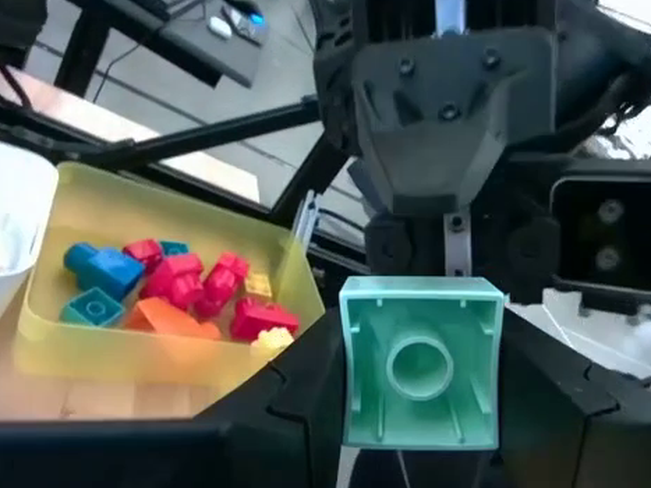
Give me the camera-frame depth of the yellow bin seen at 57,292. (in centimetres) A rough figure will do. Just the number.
40

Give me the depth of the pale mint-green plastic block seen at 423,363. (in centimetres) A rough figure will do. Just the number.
9

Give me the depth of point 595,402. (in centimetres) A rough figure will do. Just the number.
6

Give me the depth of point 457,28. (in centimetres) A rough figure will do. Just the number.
13

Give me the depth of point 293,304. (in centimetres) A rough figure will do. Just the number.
51

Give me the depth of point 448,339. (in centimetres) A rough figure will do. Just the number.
9

